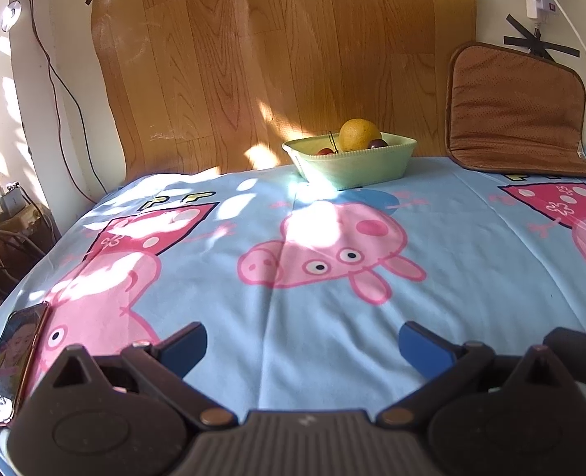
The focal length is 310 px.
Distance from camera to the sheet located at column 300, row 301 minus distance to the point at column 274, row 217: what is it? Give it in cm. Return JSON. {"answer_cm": -12.8}
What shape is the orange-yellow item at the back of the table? Roughly round
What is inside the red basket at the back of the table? The basket is pale green, not red; it holds round, fruit-like items
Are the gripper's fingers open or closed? Open
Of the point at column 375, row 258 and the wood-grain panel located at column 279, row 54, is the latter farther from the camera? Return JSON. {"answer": true}
